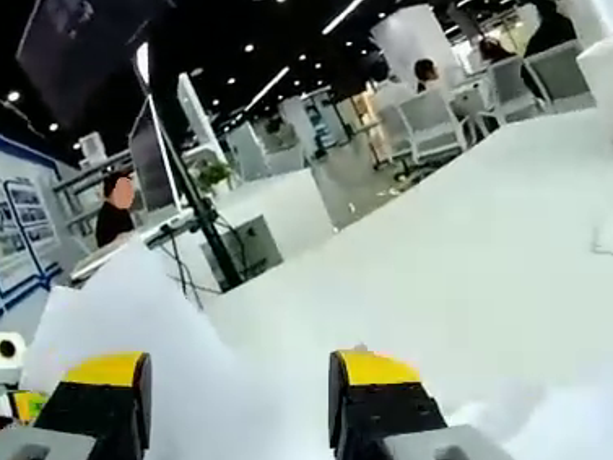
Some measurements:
Distance between point [256, 210] and the white worktop seen at [498, 260] please
Approximately 1.71 m.

From the camera, how far is point [43, 282]?
Maybe 2.62 m.

What distance is the white worktop seen at [498, 260] from the camera at?
I'd say 0.31 m.

Depth estimate for point [270, 160], please.
The depth is 3.70 m.

Estimate the distance between the camera and point [412, 231].
About 0.49 m from the camera.

Calculate the distance from point [447, 337] to point [43, 282].
About 3.59 m apart.

